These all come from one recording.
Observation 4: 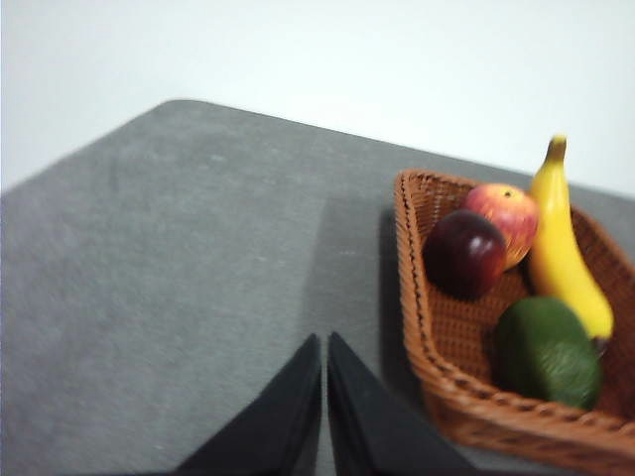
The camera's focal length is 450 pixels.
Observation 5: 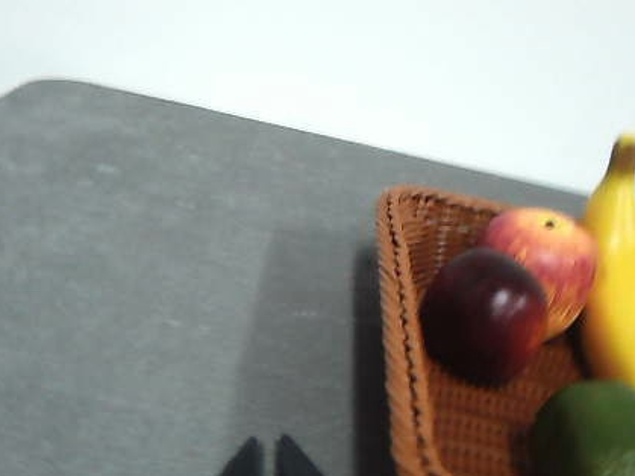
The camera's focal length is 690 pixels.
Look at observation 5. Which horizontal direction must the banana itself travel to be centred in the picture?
Left
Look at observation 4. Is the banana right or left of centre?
Right
